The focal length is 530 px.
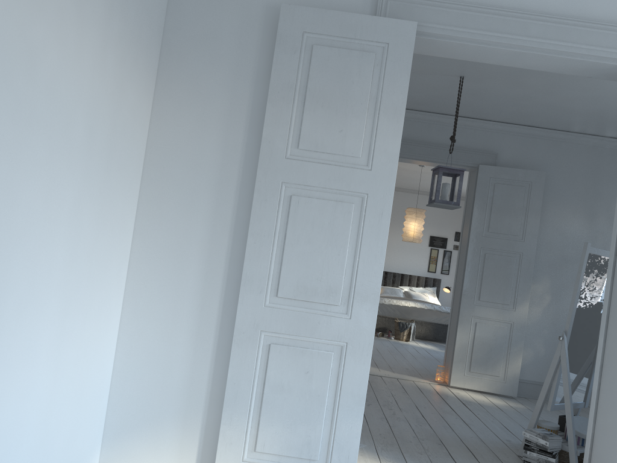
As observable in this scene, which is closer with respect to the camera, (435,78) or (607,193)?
(435,78)

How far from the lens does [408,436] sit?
3.72 metres

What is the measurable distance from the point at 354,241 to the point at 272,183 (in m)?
0.48

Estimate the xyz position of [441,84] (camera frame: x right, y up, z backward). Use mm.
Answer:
(1180, 1384, -4724)

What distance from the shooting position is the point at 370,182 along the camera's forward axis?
8.42 ft

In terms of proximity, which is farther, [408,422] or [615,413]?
[408,422]

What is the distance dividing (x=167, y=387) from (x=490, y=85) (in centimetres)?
362

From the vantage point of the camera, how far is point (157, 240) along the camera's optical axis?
2635mm

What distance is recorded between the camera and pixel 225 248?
263 cm

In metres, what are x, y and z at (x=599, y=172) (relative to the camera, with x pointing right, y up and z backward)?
(3.08, 0.73, -5.67)

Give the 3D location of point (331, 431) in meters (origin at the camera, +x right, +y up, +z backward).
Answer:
(0.11, -0.90, -2.54)

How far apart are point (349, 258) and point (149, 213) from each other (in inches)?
39.7

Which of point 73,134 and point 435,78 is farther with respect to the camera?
point 435,78

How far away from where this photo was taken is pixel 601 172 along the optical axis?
5.67 metres

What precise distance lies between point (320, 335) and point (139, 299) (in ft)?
2.98

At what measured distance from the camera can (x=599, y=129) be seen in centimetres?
538

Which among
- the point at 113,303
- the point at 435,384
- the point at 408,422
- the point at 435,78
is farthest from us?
the point at 435,384

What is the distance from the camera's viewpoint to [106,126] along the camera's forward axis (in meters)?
2.15

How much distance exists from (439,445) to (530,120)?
11.2 ft

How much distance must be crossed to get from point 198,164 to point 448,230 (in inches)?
366

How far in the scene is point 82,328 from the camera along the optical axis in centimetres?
218

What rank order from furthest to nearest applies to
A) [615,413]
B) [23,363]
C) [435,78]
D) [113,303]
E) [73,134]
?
[435,78] → [615,413] → [113,303] → [73,134] → [23,363]

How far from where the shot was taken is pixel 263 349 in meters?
2.55
